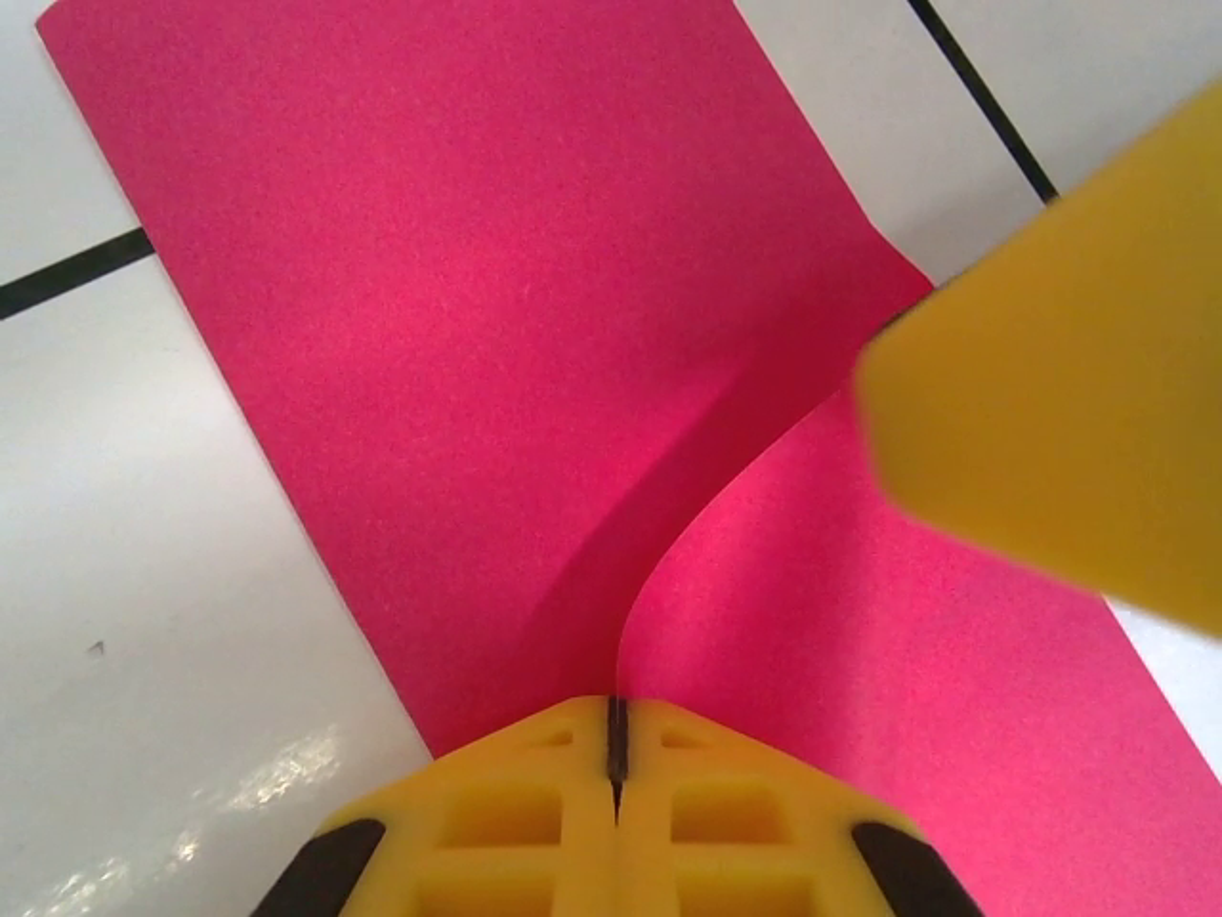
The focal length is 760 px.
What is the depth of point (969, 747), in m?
0.105
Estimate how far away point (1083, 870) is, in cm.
10.5
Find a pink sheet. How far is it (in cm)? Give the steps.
Position in the image: (520, 266)
Edges: (356, 618), (927, 290)
Apparent span = sqrt((927 - 356)^2 + (618 - 290)^2) = 659 px
Real span ≈ 9.7 cm
Distance = focal length * real span / apparent span = 760 * 9.7 / 659 = 11.2 cm
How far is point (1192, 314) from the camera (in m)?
0.039
